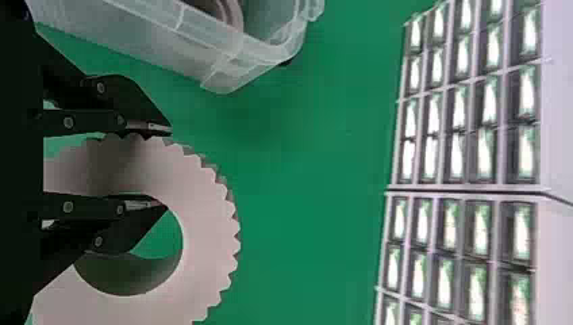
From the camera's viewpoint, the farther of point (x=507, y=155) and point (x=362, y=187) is point (x=362, y=187).
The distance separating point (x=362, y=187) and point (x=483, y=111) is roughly two hundred four millimetres.
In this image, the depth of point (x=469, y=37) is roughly four hundred forty-four millimetres.
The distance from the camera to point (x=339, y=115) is four hundred seventy-three millimetres.
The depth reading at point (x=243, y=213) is three hundred seventy-six millimetres.
